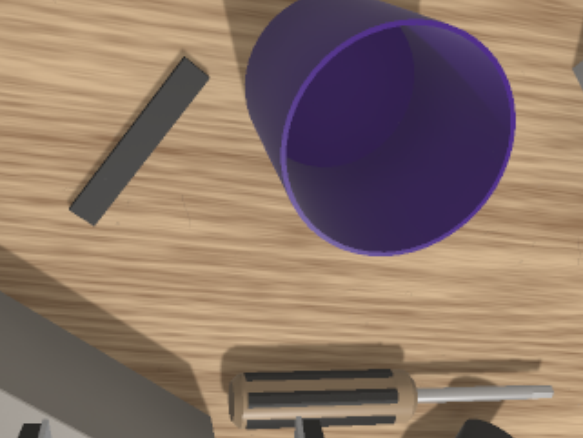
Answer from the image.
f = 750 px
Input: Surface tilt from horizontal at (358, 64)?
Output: 0°
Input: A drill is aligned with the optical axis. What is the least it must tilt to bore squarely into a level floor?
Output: 26°
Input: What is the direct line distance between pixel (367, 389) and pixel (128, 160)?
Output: 13.1 cm
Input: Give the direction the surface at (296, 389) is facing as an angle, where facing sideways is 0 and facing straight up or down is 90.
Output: 24°
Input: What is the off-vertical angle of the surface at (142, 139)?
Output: 90°
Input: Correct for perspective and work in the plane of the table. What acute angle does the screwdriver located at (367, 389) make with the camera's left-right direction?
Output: 6°
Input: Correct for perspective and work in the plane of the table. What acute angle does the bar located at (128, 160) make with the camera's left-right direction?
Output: 48°
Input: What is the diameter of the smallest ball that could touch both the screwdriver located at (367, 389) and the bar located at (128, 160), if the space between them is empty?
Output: 8.4 cm
